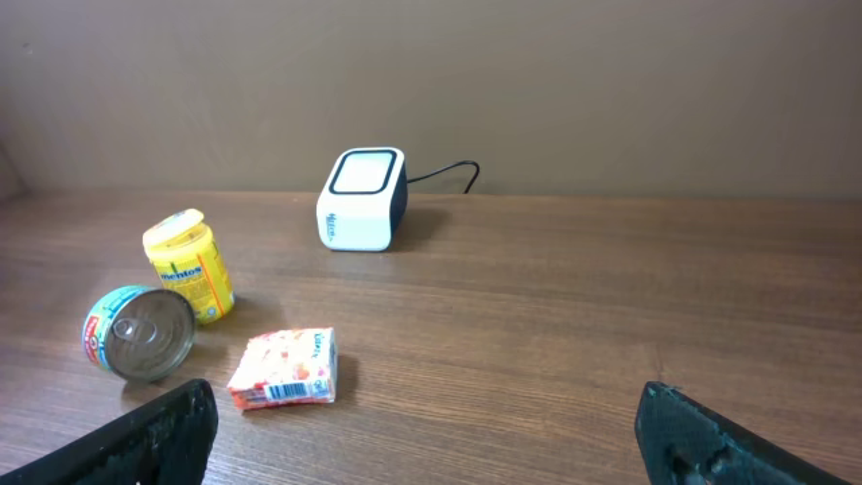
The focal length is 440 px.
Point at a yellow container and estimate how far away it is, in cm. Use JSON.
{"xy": [181, 248], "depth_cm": 38.2}
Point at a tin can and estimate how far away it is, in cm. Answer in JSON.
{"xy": [139, 322], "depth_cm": 33.7}
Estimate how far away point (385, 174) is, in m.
0.52
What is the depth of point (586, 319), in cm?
37.4
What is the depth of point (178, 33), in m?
0.64
